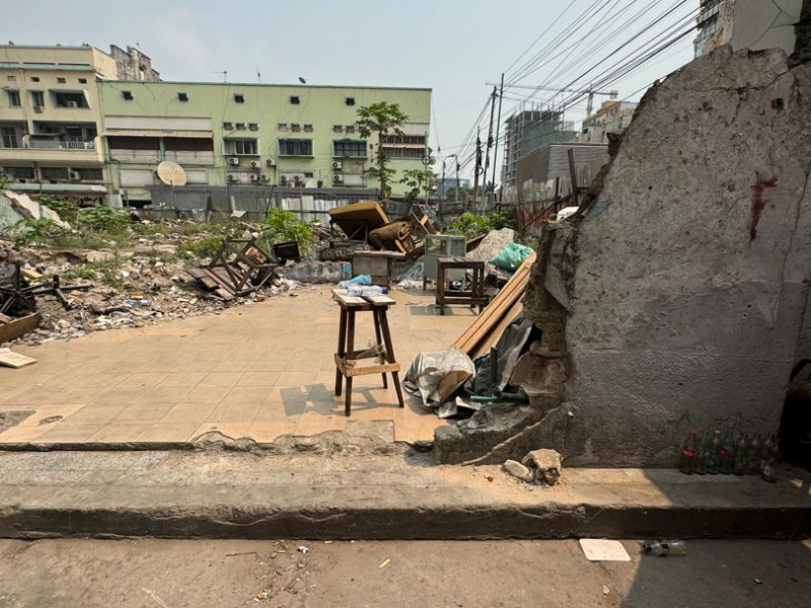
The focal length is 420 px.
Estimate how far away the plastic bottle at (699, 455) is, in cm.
275.8
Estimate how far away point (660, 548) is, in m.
2.377
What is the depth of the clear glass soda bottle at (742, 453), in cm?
274.2
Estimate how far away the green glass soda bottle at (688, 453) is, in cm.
276.4
